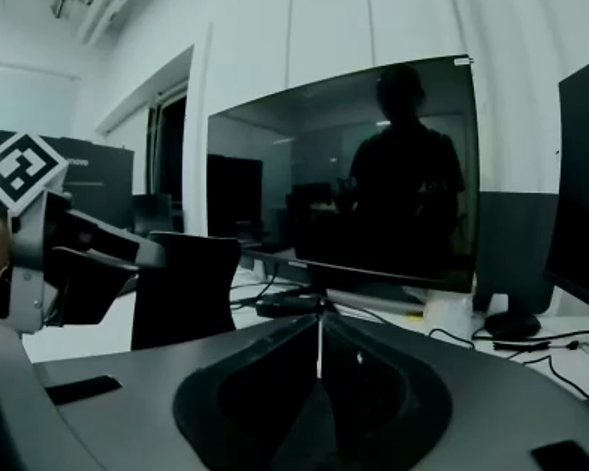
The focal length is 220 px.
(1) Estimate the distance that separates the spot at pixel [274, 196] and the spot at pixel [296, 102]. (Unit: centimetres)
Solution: Roughly 19.7 centimetres in a straight line.
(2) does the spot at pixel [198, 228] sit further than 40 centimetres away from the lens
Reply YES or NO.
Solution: YES
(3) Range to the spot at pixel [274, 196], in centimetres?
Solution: Depth: 46.5 centimetres.
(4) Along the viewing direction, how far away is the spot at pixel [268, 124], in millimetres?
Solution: About 446 millimetres.
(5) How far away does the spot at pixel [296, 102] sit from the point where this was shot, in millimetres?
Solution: 397 millimetres, roughly.
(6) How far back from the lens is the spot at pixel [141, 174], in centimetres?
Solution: 165.0 centimetres.
